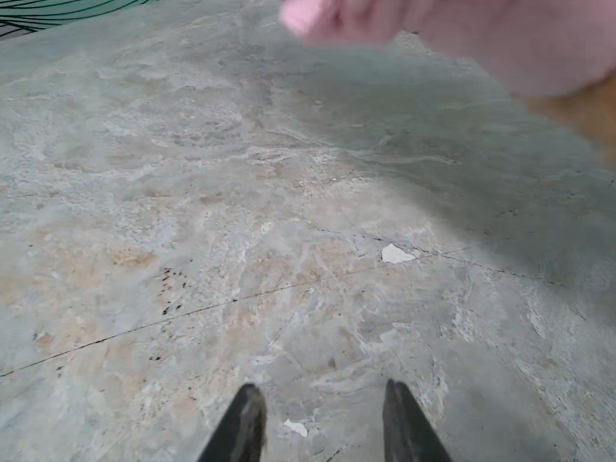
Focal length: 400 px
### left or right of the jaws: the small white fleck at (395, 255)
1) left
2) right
2) right

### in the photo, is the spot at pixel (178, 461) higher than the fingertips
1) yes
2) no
2) no

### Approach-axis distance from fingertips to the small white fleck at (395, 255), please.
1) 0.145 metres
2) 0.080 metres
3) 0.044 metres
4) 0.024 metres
1) 0.145 metres

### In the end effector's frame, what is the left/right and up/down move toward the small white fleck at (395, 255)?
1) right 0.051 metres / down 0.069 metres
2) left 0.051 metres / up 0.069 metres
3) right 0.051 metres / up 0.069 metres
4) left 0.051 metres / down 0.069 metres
1) right 0.051 metres / down 0.069 metres

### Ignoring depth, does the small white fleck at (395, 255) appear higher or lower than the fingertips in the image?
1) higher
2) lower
1) higher

